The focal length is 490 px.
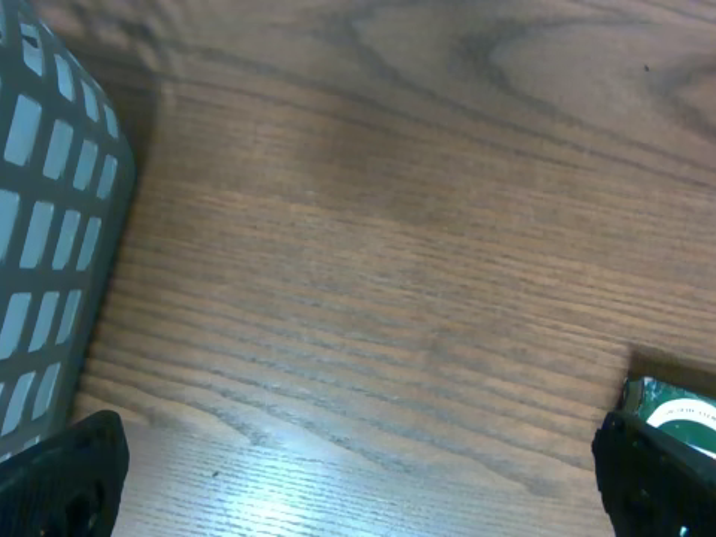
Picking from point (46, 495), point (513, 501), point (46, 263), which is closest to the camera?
point (46, 495)

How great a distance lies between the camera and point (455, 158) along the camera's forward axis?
0.940 feet

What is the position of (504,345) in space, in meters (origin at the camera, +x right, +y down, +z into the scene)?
(0.085, 0.044, 0.279)

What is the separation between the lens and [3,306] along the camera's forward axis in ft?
0.58

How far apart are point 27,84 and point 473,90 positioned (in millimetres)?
225

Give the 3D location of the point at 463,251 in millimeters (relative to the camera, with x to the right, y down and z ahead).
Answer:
(61, -10, 283)

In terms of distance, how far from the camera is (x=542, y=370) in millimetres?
278

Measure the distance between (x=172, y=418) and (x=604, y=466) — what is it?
250 millimetres

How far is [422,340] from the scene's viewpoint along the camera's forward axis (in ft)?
0.92

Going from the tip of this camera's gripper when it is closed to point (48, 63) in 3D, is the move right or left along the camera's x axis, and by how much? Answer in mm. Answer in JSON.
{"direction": "left", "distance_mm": 112}

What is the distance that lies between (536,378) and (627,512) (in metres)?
0.21

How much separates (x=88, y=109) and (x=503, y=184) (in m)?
0.22

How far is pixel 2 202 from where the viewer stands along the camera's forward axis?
162mm

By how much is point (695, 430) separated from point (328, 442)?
0.19m

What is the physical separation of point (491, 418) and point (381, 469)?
0.228ft

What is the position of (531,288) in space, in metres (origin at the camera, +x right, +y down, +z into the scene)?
(0.101, 0.012, 0.281)

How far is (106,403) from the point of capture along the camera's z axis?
28.1 centimetres

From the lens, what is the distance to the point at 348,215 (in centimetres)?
28.5

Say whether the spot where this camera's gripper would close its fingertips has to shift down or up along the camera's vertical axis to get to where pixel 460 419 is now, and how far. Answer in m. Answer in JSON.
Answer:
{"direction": "down", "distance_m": 0.053}

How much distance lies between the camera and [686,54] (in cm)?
28.9

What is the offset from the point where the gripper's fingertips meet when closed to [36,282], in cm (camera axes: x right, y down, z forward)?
(-13.0, -2.8, 10.0)

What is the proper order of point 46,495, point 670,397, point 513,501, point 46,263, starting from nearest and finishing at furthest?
point 46,495 → point 46,263 → point 670,397 → point 513,501

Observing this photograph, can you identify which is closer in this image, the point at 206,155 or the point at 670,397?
the point at 670,397

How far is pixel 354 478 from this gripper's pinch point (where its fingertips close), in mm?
200

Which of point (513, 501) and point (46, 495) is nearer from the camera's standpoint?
point (46, 495)

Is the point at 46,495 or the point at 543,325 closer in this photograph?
the point at 46,495

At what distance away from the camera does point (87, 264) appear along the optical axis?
0.781ft
